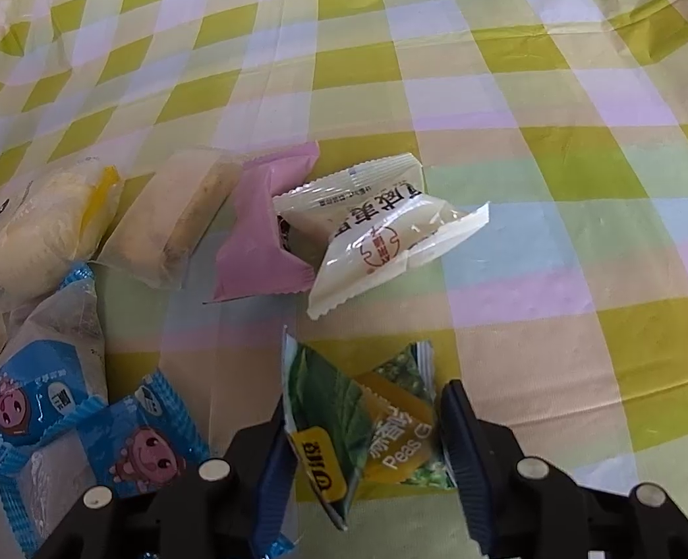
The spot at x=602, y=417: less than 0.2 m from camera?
Yes.
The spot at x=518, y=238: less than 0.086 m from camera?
No.
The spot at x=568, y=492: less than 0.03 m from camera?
No.
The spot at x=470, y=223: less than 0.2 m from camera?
Yes.
